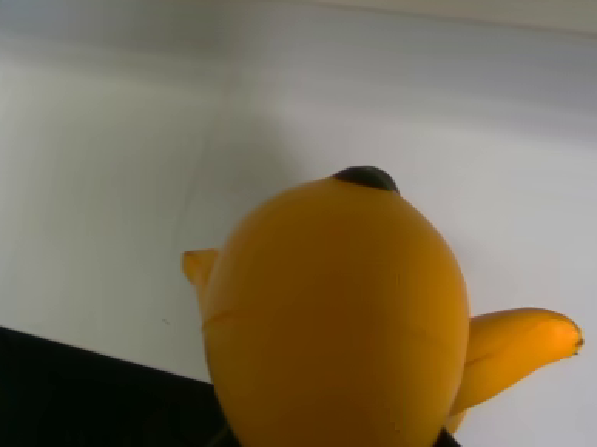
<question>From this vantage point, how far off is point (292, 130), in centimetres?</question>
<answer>Around 23.8 cm.</answer>
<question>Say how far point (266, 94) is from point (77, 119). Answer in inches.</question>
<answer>My estimate is 3.9 in.</answer>
